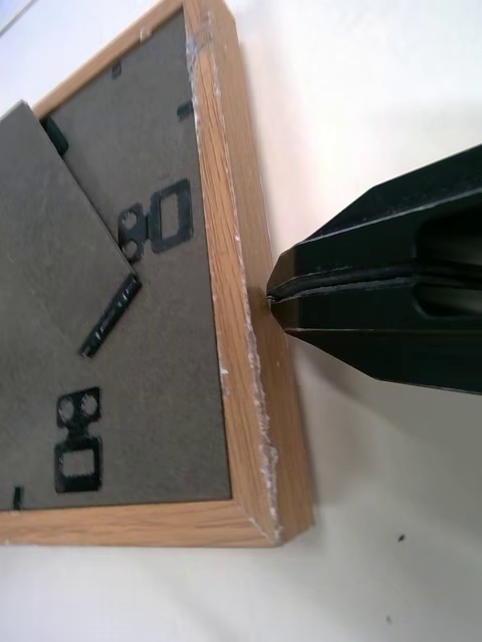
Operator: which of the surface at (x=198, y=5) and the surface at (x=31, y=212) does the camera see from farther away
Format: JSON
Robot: {"estimate": "surface at (x=31, y=212)"}
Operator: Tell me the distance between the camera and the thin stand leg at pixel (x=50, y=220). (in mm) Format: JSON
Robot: {"estimate_mm": 140}
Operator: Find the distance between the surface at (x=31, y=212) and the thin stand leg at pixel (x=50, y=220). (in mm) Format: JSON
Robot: {"estimate_mm": 12}
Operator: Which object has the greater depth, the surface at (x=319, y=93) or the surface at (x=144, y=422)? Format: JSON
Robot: {"estimate": "surface at (x=319, y=93)"}
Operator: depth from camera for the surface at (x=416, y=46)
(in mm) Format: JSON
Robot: {"estimate_mm": 114}
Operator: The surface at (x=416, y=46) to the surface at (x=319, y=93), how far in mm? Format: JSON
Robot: {"estimate_mm": 30}
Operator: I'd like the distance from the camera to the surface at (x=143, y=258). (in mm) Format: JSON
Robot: {"estimate_mm": 112}
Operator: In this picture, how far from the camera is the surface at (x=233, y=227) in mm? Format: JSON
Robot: {"estimate_mm": 95}
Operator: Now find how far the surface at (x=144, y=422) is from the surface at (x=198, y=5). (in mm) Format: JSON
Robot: {"estimate_mm": 129}
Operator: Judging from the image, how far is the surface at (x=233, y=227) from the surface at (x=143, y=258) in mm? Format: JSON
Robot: {"estimate_mm": 31}
